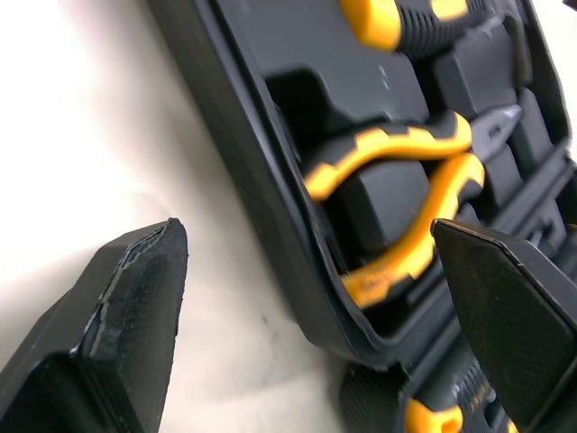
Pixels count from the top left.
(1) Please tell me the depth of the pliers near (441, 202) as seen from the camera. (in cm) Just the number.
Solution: 12.6
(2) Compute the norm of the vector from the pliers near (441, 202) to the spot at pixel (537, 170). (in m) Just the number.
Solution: 0.092
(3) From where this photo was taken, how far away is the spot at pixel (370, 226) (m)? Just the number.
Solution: 0.113
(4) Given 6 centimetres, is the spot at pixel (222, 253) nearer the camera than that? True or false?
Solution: False.
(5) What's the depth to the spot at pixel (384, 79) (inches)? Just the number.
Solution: 4.7
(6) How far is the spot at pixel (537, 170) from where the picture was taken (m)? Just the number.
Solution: 0.179
